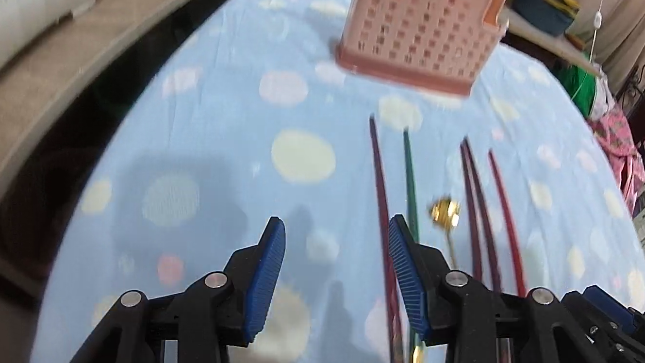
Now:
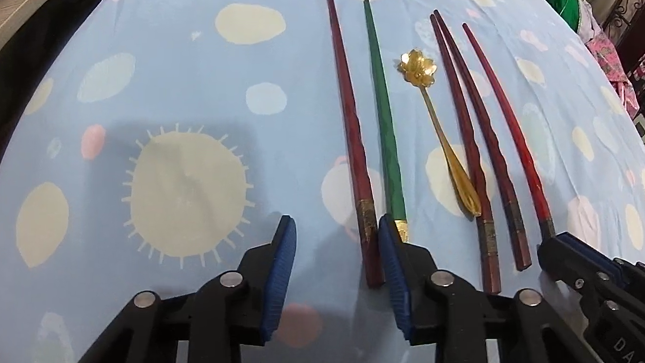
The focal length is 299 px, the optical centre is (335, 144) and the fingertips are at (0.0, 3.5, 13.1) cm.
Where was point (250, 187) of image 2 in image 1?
[313, 321]
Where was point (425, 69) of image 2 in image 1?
[452, 217]
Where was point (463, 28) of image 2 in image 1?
[487, 157]
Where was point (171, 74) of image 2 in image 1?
[237, 212]
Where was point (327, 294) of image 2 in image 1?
out of view
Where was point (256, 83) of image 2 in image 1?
[312, 228]
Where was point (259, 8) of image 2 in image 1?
[311, 137]
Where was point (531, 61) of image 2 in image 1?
[543, 183]
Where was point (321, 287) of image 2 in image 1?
out of view
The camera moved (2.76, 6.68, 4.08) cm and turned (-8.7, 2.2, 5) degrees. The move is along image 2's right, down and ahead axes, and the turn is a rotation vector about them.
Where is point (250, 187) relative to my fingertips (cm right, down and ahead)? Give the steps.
Same point in image 1: (313, 321)
Lens distortion: too large to triangulate
Depth ~ 13.4 cm
Right of the camera = (x - centre x) * depth / focal length = (250 - 335) * 13.4 / 299 = -3.8 cm
Down from the camera = (y - centre y) * depth / focal length = (187 - 144) * 13.4 / 299 = 1.9 cm
From the fingertips = (right, down, depth) - fingertips = (-3.8, 1.9, 13.4) - (0.0, 3.5, 13.1) = (-3.8, -1.6, 0.3) cm
Would the fingertips close on that exact spot? maybe
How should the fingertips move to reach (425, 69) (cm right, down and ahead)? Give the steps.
Same point in image 1: (452, 217)
Lens distortion: too large to triangulate
Depth ~ 18.9 cm
Right of the camera ~ 6.0 cm
Down from the camera ~ -5.0 cm
From the fingertips = (right, down, depth) - fingertips = (6.0, -5.0, 18.9) - (0.0, 3.5, 13.1) = (6.0, -8.5, 5.8) cm
Would the fingertips close on that exact spot? no
